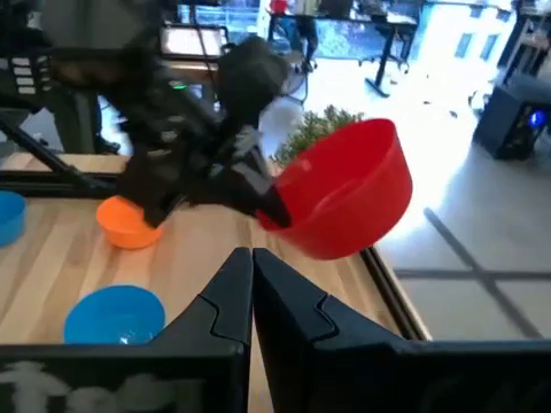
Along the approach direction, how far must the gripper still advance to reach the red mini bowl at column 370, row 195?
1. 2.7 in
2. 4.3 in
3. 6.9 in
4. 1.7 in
2.
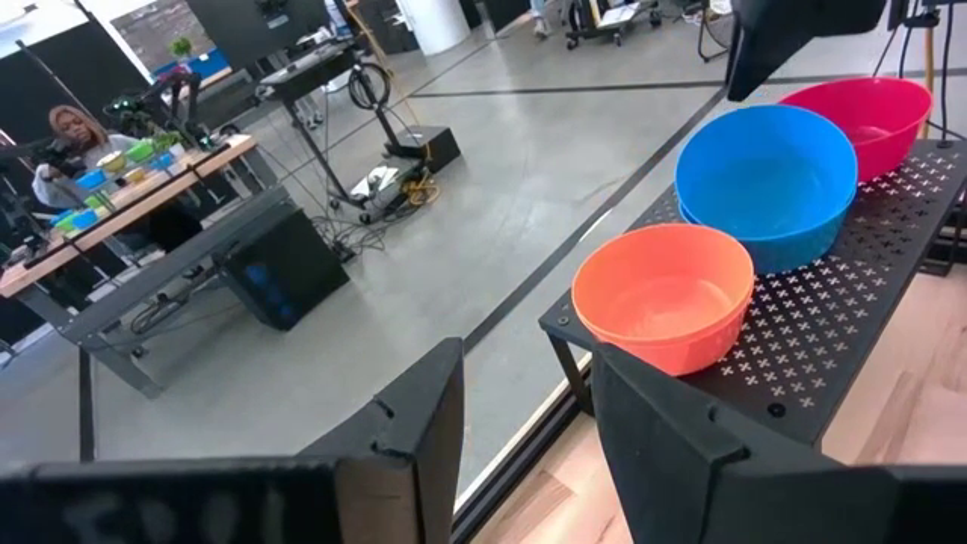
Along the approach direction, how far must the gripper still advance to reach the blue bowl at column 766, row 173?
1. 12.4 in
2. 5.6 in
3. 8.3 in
1.
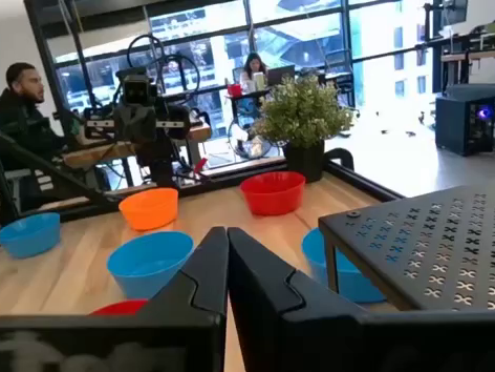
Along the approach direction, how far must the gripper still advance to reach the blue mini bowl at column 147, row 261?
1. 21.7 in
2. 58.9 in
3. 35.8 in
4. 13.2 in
4.
